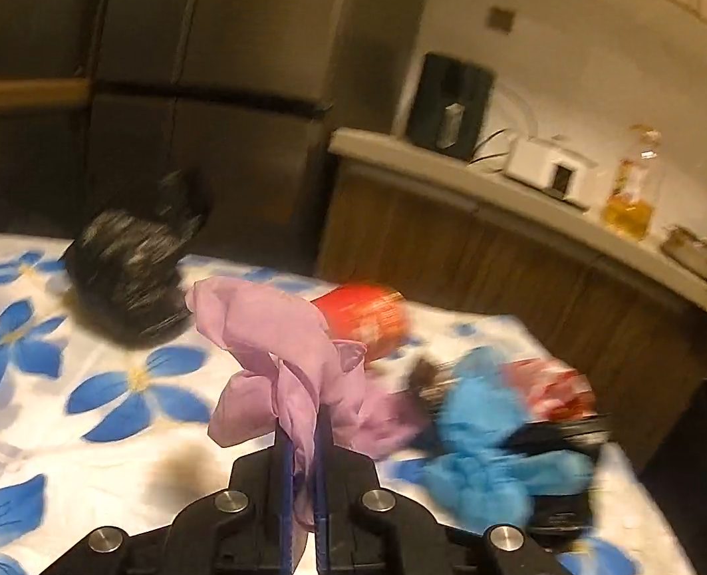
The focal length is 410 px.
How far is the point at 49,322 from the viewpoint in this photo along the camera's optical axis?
254mm

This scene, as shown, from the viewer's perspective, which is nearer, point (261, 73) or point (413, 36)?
point (261, 73)

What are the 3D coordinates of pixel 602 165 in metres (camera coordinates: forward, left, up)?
(1.178, -0.860, 0.428)

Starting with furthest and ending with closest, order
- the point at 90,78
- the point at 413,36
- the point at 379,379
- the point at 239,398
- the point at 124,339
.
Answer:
the point at 413,36 > the point at 90,78 > the point at 379,379 > the point at 124,339 > the point at 239,398

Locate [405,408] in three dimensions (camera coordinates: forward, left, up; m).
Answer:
(0.247, -0.033, -0.074)

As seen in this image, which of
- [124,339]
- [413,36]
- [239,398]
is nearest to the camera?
[239,398]

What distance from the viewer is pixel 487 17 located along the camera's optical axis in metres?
1.146

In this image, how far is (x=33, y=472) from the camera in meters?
0.145

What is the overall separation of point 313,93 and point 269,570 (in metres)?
0.813

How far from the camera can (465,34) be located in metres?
1.190

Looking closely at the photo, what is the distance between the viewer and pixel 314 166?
0.847m

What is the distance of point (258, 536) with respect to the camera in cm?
6.7

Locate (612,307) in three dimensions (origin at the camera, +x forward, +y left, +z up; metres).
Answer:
(0.809, -0.599, -0.031)

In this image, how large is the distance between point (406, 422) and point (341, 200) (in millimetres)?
753

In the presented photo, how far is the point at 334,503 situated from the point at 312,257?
0.944 metres

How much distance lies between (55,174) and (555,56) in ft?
5.439

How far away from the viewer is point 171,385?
0.245 meters

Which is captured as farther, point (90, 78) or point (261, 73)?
point (90, 78)

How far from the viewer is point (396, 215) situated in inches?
35.91

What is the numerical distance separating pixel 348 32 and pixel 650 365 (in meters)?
1.020

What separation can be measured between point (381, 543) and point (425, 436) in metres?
0.194

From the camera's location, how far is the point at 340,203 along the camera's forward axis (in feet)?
3.100

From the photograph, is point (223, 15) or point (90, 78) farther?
point (90, 78)
